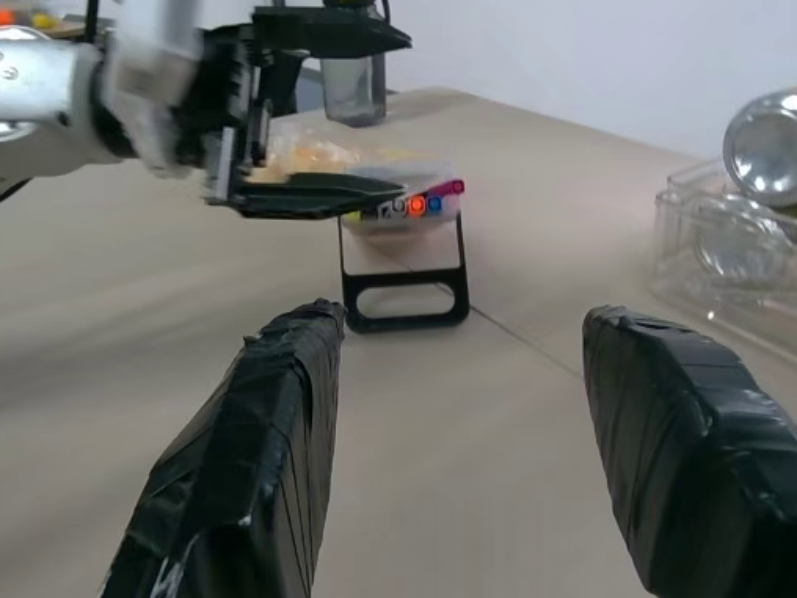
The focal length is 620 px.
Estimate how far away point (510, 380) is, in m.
0.342
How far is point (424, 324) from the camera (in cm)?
38.7
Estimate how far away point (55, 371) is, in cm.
36.1
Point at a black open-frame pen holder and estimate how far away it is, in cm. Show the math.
Location: (452, 278)
Edge pixels: (342, 278), (466, 268)
Span in the image = sqrt((466 - 342)^2 + (278 - 268)^2) = 124 px
Actual span ≈ 8.0 cm
Distance from the camera = focal length * actual span / span in the image = 620 * 8.0 / 124 = 40.0 cm
